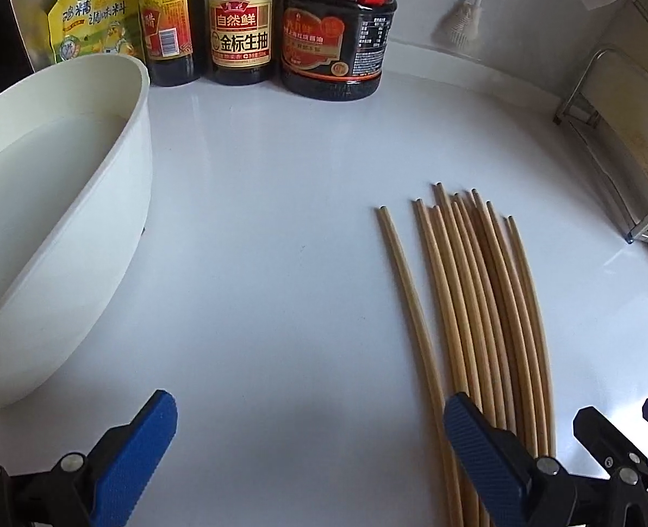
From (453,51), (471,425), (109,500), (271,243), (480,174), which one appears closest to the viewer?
(109,500)

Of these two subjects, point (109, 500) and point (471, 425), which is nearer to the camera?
point (109, 500)

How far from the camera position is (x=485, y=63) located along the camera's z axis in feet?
1.09

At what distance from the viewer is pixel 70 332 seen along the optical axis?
122 millimetres

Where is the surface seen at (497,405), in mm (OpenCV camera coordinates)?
(97, 75, 153)

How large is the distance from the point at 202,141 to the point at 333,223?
0.13 meters

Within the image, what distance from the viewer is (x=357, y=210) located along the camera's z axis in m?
0.22

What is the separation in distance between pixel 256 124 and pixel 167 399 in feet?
0.76

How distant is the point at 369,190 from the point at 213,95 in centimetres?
18.6

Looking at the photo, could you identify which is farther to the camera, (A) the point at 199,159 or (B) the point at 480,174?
(B) the point at 480,174

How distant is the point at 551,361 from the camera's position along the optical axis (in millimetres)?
176

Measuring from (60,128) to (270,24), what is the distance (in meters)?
0.21

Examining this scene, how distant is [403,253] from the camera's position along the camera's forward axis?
0.655 feet

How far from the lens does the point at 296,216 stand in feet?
0.69

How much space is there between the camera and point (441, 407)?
0.501ft

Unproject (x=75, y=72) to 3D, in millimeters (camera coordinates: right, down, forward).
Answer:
(-207, -173, 190)

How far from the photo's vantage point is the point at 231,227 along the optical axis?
0.20 m
